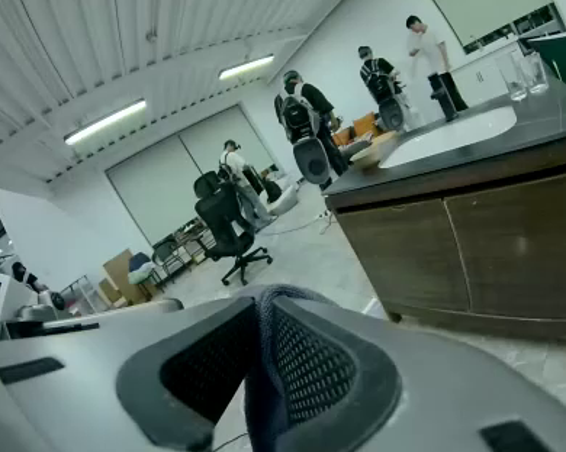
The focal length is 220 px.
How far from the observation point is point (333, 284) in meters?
1.57

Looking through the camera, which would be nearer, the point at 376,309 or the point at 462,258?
the point at 462,258

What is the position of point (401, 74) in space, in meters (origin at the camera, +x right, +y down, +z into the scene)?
(2.038, -2.427, 2.906)

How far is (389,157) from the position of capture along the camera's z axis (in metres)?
0.74

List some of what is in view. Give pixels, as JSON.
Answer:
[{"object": "cloth", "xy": [261, 407]}]

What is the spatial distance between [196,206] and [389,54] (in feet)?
12.50

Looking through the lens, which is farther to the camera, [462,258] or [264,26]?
[264,26]

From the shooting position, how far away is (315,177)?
2.05 metres

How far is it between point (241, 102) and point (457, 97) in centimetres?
443.3

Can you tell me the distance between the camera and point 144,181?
3.94 metres

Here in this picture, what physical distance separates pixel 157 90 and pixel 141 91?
307 millimetres

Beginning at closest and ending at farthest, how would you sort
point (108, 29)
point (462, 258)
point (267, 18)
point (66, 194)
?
point (462, 258), point (108, 29), point (267, 18), point (66, 194)

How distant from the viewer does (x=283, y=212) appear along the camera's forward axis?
153.09 inches

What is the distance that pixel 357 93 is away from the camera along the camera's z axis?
11.960 feet

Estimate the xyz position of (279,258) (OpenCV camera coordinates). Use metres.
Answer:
(-0.037, 0.355, 2.394)

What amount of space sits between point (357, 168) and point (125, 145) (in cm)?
463.6

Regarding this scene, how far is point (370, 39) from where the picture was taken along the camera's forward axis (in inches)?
110.95

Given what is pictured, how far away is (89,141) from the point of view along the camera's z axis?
272.1cm
